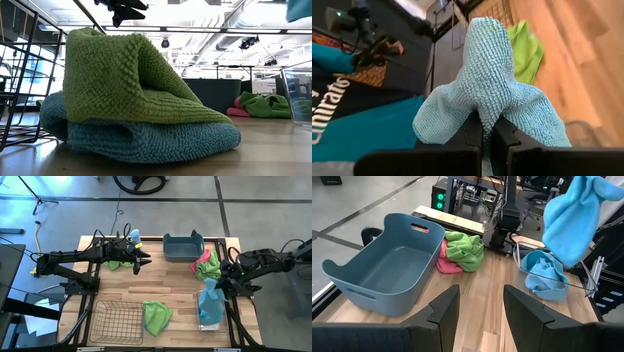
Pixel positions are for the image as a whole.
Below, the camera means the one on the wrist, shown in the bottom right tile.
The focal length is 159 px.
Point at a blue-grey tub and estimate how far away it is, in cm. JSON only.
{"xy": [385, 269], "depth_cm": 46.2}
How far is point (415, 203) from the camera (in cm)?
267.5
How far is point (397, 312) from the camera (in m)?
0.353
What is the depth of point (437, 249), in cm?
39.4
